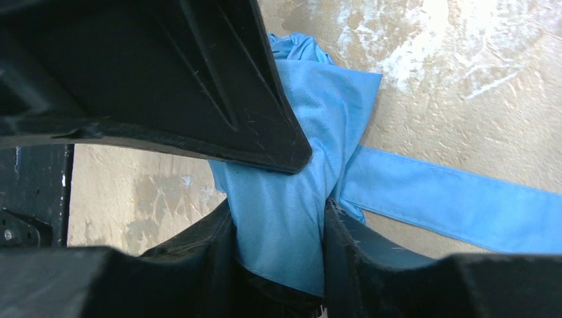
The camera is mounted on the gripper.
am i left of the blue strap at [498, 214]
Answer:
Yes
